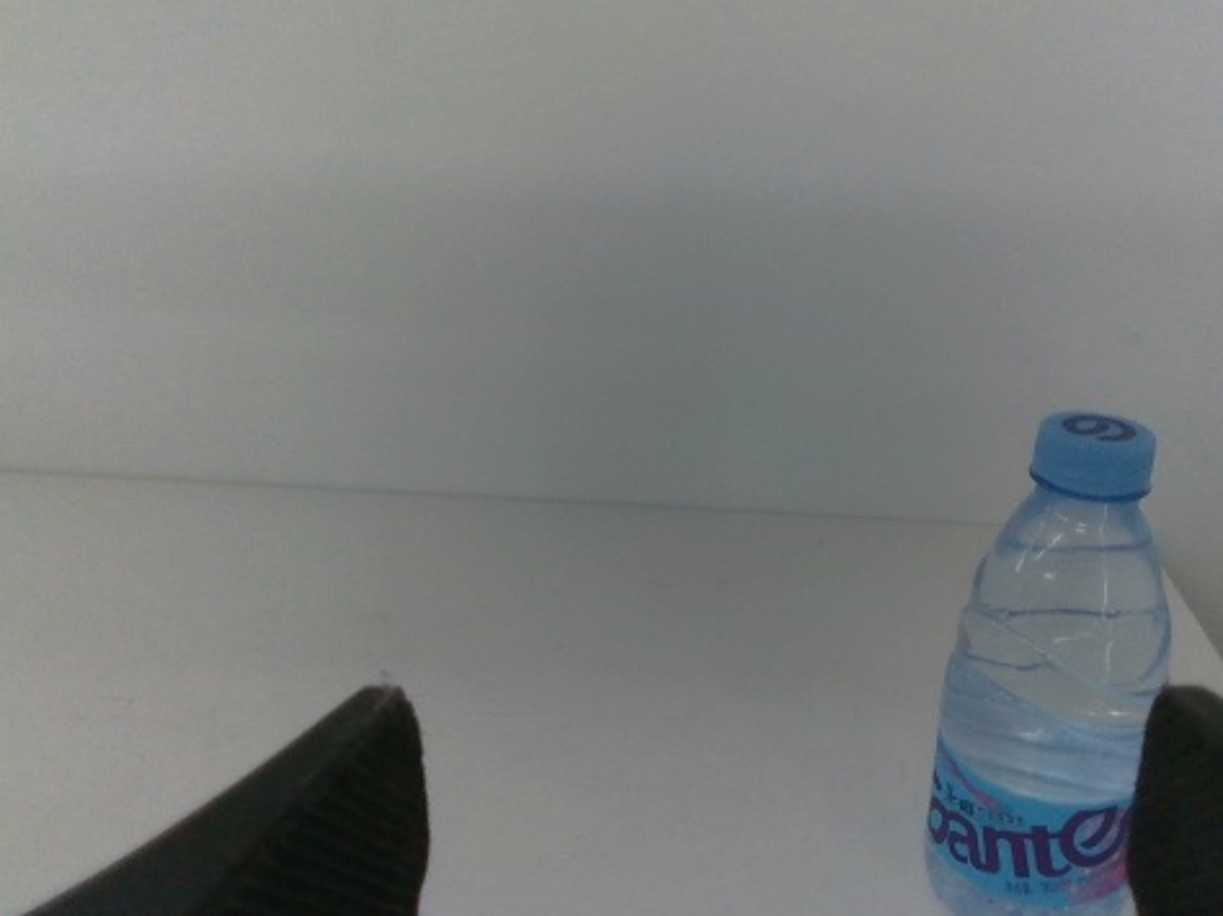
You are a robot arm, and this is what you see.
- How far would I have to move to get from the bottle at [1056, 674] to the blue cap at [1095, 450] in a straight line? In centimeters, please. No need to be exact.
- It comes to 6cm.
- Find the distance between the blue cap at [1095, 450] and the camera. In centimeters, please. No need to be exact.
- The depth is 31cm.
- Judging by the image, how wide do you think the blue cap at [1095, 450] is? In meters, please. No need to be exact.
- I'd put it at 0.03m.
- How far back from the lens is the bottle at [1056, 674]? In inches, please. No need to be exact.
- 13in from the camera.
